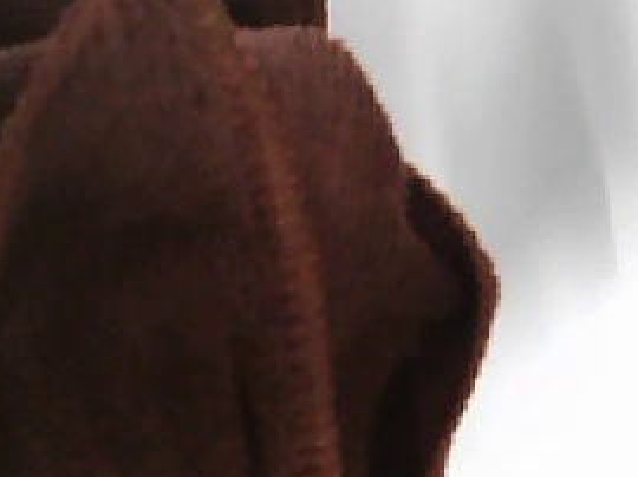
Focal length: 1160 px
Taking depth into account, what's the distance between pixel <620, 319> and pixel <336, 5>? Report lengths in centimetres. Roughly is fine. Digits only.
9
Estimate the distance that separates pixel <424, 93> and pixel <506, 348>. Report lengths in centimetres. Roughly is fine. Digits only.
5
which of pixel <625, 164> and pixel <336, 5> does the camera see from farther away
pixel <625, 164>
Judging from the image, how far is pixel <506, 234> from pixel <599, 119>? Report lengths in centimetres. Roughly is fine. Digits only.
3
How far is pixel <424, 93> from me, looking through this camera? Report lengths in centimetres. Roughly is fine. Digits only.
22
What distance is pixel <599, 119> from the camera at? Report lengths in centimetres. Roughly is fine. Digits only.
24
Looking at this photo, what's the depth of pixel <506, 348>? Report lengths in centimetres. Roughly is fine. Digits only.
23
